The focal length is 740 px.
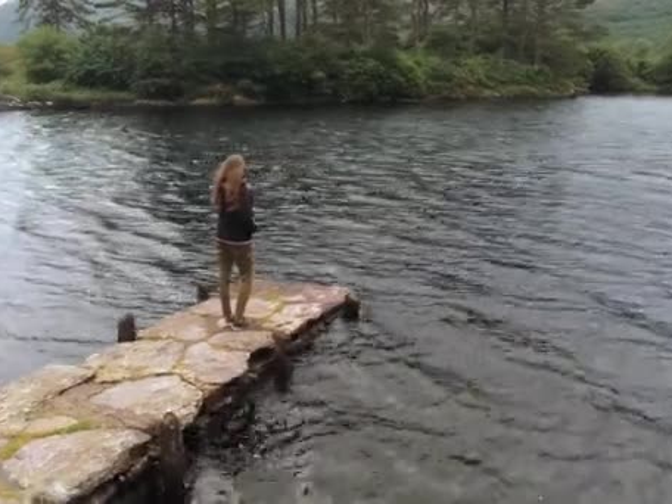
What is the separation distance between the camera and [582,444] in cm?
1224

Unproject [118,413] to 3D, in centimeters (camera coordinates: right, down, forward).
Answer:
(-343, 254, 1159)

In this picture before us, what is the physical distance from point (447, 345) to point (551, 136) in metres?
36.8

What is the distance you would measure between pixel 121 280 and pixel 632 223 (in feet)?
56.5

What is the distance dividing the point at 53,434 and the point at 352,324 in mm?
7788

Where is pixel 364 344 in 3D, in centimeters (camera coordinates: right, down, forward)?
(61, 198, 1606)

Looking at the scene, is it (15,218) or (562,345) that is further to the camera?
(15,218)

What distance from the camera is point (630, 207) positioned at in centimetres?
2860

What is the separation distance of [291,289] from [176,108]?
56.1m

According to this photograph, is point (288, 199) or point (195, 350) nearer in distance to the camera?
point (195, 350)

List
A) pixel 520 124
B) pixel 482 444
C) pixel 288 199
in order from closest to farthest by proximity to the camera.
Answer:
1. pixel 482 444
2. pixel 288 199
3. pixel 520 124

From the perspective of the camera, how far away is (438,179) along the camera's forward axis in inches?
1342

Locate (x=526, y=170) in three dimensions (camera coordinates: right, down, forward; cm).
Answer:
(928, -398, 3671)

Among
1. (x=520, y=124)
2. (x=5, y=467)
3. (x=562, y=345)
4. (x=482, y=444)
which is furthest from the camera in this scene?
(x=520, y=124)

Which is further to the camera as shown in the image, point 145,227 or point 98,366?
point 145,227

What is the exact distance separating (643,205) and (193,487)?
23143 mm

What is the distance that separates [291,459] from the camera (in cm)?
1169

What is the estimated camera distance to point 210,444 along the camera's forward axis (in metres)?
12.1

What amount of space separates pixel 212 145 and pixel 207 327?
31.5 meters

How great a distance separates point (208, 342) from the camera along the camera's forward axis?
1458 centimetres

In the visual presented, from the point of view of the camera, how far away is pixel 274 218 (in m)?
27.5

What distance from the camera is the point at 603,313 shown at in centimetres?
1771

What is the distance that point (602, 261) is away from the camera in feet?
71.2
